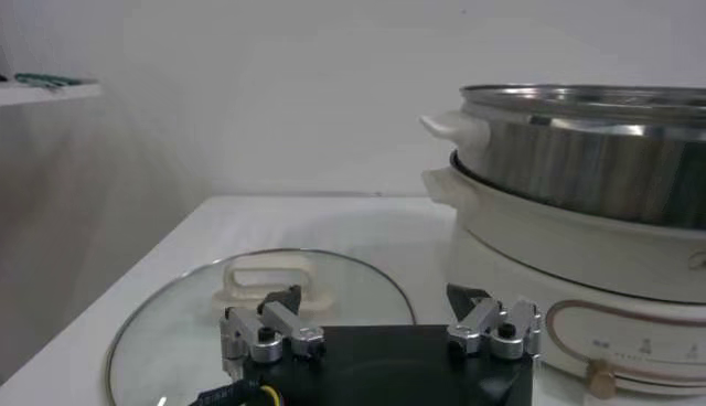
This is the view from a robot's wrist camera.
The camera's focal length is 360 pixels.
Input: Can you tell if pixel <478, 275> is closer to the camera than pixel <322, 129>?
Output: Yes.
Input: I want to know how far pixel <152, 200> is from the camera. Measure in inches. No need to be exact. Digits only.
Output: 28
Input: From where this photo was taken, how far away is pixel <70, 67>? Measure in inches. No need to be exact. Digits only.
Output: 25
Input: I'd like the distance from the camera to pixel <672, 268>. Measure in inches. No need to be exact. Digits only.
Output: 9
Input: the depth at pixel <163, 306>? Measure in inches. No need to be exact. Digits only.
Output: 15
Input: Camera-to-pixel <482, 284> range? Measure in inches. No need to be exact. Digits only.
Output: 13
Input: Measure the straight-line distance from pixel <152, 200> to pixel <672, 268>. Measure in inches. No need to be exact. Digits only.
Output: 31
